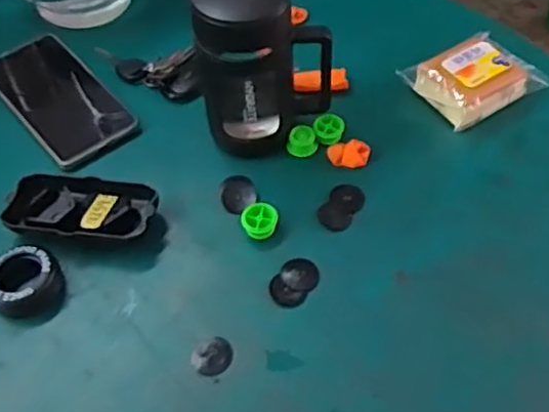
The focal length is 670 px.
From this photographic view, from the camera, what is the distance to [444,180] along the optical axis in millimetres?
573

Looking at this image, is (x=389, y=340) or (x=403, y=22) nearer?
(x=389, y=340)

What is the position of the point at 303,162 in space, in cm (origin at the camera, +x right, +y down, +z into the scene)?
(2.8, -4.0, 60.3)

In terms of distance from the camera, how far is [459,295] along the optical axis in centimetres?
51.7

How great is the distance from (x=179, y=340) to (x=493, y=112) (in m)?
0.338

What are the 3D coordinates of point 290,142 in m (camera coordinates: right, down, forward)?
(0.016, -0.057, 0.604)

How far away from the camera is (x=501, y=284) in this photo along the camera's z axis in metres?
0.516

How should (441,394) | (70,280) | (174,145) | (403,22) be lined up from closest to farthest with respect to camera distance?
(441,394)
(70,280)
(174,145)
(403,22)

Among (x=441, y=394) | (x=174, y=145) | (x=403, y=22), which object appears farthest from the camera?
(x=403, y=22)

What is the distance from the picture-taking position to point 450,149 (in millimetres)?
591

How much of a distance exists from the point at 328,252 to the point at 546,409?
0.198 meters

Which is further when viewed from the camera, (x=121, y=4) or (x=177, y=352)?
(x=121, y=4)

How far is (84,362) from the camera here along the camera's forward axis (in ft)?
1.687

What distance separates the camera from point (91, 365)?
512 millimetres

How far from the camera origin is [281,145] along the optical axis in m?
0.610

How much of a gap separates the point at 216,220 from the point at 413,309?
17.5cm

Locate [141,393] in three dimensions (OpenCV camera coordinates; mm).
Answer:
(-86, 124, 497)

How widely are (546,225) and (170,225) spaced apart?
31.0 centimetres

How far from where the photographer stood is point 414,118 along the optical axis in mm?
611

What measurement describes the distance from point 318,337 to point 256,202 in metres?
0.126

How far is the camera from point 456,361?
494mm

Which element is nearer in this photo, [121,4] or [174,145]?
[174,145]

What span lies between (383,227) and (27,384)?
0.279 metres
